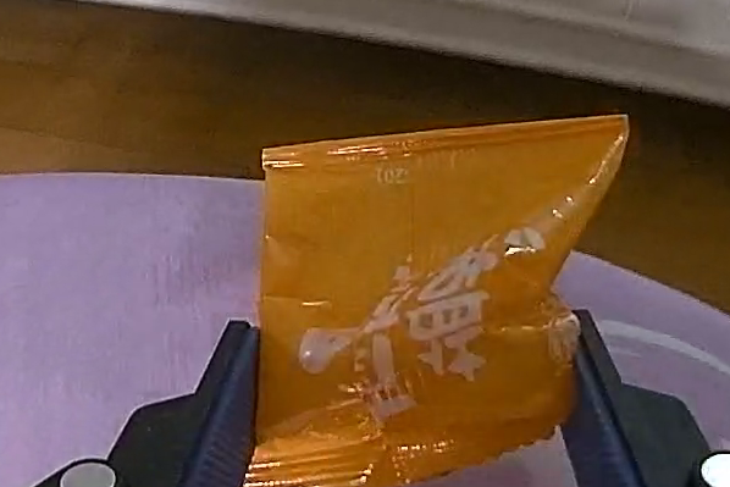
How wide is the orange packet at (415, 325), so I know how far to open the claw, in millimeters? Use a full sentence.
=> Side to side, the width of the orange packet at (415, 325) is about 47 millimeters.
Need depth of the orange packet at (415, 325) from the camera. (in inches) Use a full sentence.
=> Seen from the camera, the orange packet at (415, 325) lies at a depth of 4.2 inches.
